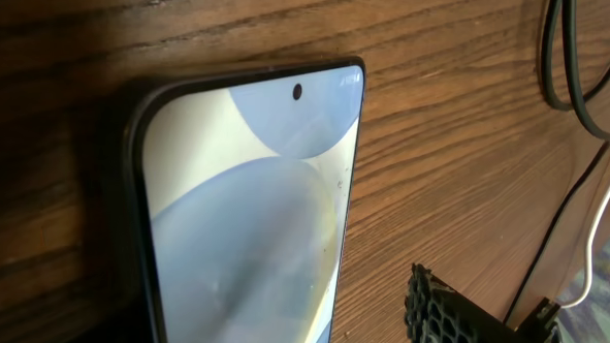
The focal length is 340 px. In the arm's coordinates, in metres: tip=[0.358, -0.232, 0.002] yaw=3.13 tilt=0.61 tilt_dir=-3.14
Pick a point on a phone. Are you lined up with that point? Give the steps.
Phone: pixel (238, 137)
Going straight down, the gripper lands at: (288, 272)
Error right in the picture ≈ -0.013 m
Error up in the picture ≈ 0.046 m
Picture right, in the arm's axes = (cos(yaw), sin(yaw)) = (cos(3.13), sin(3.13)) = (-1.000, 0.012)
Picture up, in the arm's axes = (-sin(yaw), cos(yaw)) = (-0.012, -1.000)
Move = error right × picture right + error up × picture up = -0.013 × (-1.000, 0.012) + 0.046 × (-0.012, -1.000) = (0.012, -0.046) m
Target = tip + move = (0.358, -0.232) + (0.012, -0.046) = (0.370, -0.278) m
Length of the move = √(0.012² + (-0.046)²) = 0.048 m
Lined up (within 0.02 m)? 0.048 ≥ 0.02, so no
